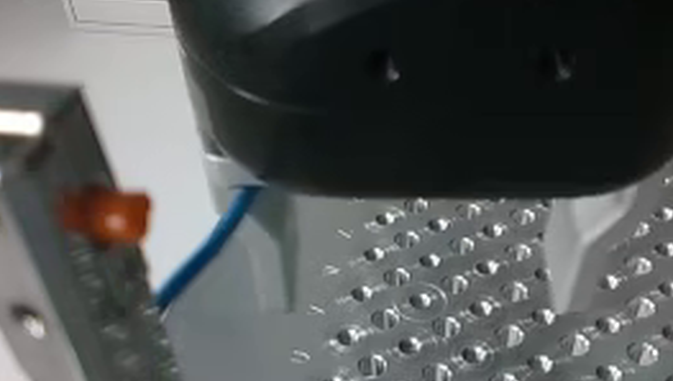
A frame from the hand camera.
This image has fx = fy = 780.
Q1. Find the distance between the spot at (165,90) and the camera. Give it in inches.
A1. about 68in

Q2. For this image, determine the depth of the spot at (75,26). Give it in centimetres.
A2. about 199cm

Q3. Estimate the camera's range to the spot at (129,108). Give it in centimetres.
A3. about 169cm

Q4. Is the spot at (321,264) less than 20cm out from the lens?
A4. no

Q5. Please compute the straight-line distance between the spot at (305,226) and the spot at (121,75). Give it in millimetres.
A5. about 1601mm

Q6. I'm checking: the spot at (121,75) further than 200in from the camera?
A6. no

